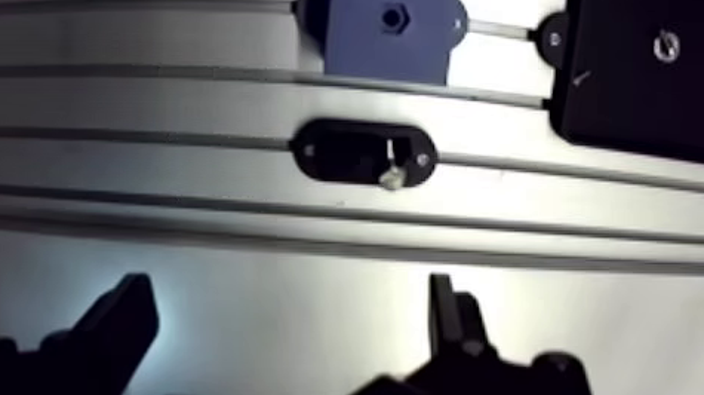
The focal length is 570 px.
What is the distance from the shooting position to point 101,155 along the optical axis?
1.358ft

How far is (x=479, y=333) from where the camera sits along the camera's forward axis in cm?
13.5

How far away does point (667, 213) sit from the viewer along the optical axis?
442 millimetres

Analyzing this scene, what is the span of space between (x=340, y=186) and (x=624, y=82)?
23.7 cm

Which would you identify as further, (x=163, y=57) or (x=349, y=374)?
(x=349, y=374)

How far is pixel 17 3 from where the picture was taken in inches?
14.70

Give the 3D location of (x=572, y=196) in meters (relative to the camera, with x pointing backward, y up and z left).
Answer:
(-0.435, 0.002, -0.178)

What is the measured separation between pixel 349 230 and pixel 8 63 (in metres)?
0.31

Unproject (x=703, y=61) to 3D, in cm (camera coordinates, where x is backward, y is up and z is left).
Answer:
(-39.5, 11.6, -28.8)

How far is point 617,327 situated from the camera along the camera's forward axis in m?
0.47

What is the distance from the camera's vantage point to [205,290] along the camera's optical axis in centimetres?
44.0

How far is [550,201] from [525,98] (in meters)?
0.09

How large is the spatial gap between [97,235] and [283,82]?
19.3cm

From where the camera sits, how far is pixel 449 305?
0.14 metres

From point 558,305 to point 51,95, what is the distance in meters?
0.45

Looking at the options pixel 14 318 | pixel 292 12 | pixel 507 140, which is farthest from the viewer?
pixel 14 318

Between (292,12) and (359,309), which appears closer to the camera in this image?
(292,12)

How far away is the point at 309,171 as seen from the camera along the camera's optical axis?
1.353 feet

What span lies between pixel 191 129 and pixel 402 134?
0.510 feet

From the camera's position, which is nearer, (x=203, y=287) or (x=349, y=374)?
(x=203, y=287)

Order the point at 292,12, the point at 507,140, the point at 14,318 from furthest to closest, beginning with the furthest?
the point at 14,318 → the point at 507,140 → the point at 292,12

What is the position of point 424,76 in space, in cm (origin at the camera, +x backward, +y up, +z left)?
(-33.2, 7.2, -4.3)

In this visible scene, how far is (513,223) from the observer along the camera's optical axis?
1.458 ft
